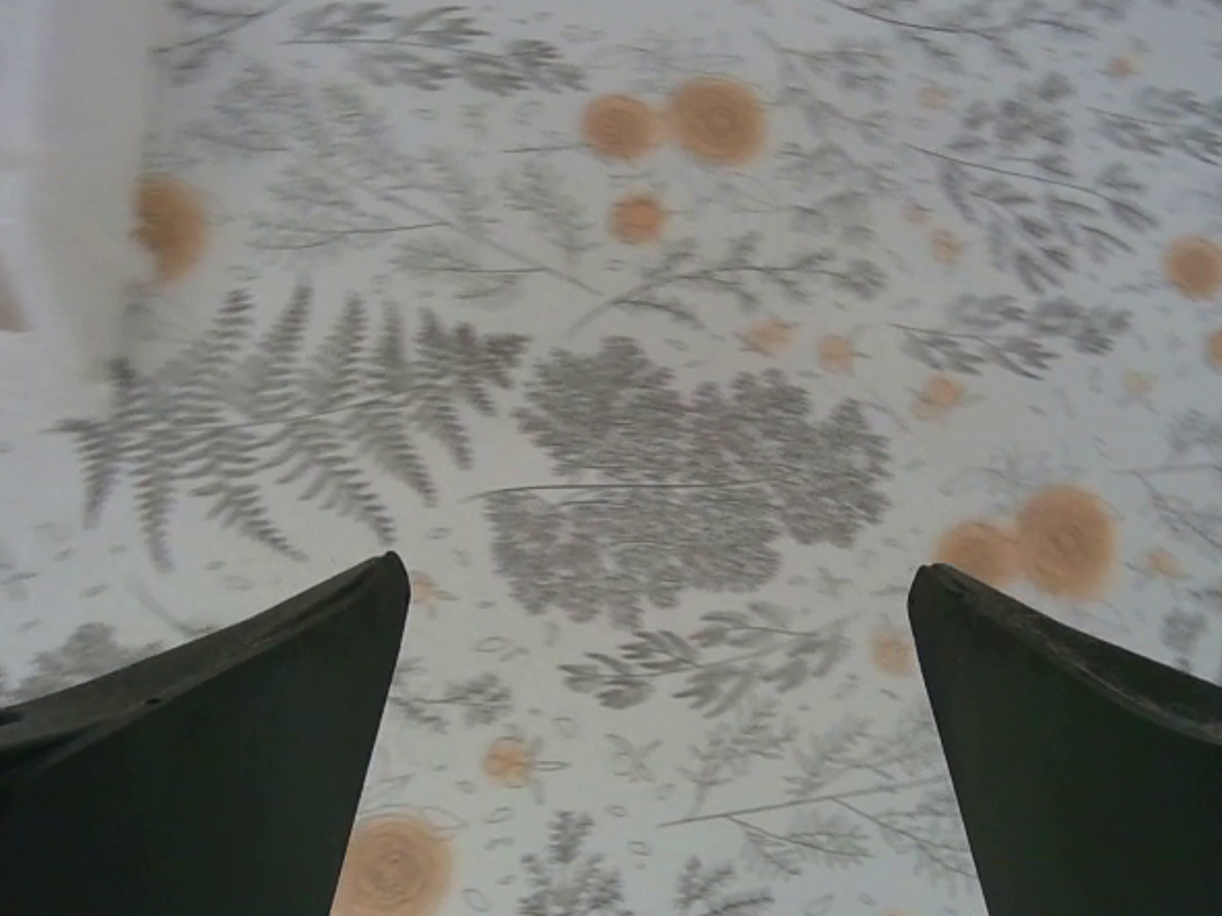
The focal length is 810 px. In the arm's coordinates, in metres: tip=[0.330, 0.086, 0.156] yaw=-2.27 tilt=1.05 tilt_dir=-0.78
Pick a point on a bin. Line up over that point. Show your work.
Bin: pixel (83, 172)
Where the gripper would land: (602, 602)
Offset right in the image ≈ -0.155 m
Offset up in the image ≈ 0.118 m
Image right, in the arm's axes = (cos(yaw), sin(yaw)) = (cos(-2.27), sin(-2.27)) = (-0.644, -0.765)
Image up, in the arm's axes = (-sin(yaw), cos(yaw)) = (0.765, -0.644)
Move = offset right × image right + offset up × image up = -0.155 × (-0.644, -0.765) + 0.118 × (0.765, -0.644) = (0.190, 0.043) m
Goal = tip + move = (0.330, 0.086) + (0.190, 0.043) = (0.520, 0.129) m
Distance to move = √(0.190² + 0.043²) = 0.195 m
Lined up already (within 0.02 m)? 0.195 ≥ 0.02, so no
